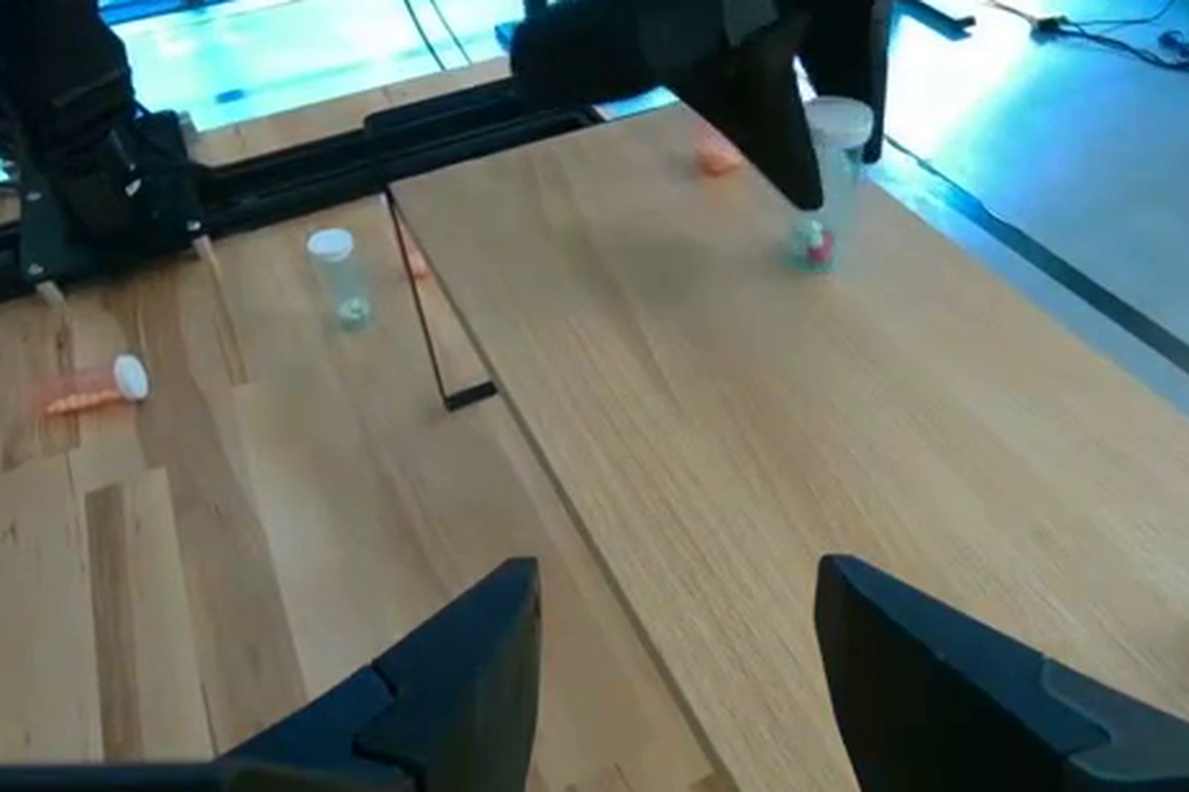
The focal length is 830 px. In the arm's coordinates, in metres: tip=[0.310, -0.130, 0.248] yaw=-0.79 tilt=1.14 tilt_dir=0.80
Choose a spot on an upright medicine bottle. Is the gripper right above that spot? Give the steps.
Upright medicine bottle: at (816, 219)
Going straight down, the gripper lands: below the image
Gap right in the image ≈ 0.064 m
Gap up in the image ≈ 0.231 m
Image right, in the arm's axes = (cos(yaw), sin(yaw)) = (cos(-0.79), sin(-0.79)) = (0.704, -0.710)
Image up, in the arm's axes = (-sin(yaw), cos(yaw)) = (0.710, 0.704)
Move = gap right × image right + gap up × image up = 0.064 × (0.704, -0.710) + 0.231 × (0.710, 0.704) = (0.209, 0.117) m
Target = tip + move = (0.310, -0.130) + (0.209, 0.117) = (0.519, -0.013) m
Length of the move = √(0.209² + 0.117²) = 0.240 m
Lined up (within 0.02 m)? 0.240 ≥ 0.02, so no
